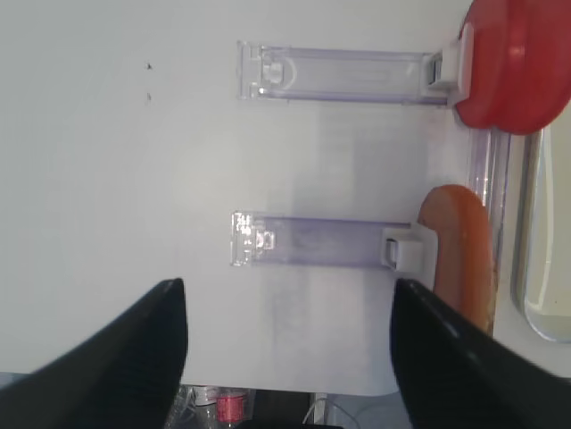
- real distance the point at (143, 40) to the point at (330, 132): 6 in
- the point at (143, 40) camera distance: 12 in
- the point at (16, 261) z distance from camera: 12 in
